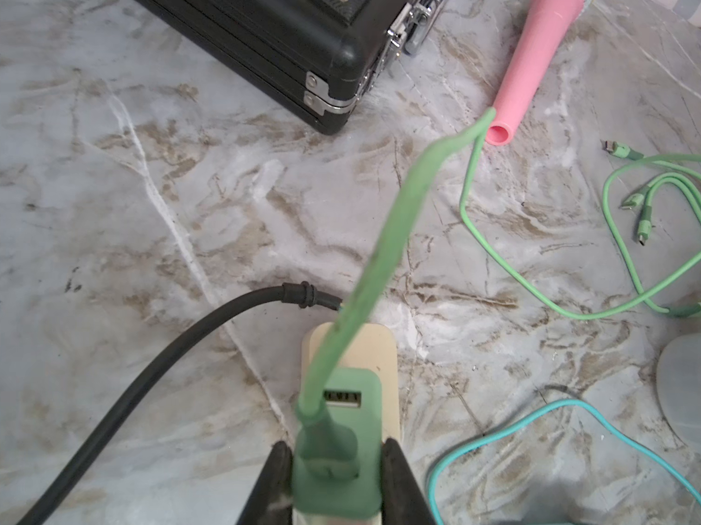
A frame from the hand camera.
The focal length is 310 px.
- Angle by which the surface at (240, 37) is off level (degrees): 84 degrees
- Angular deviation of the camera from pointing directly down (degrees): 22 degrees
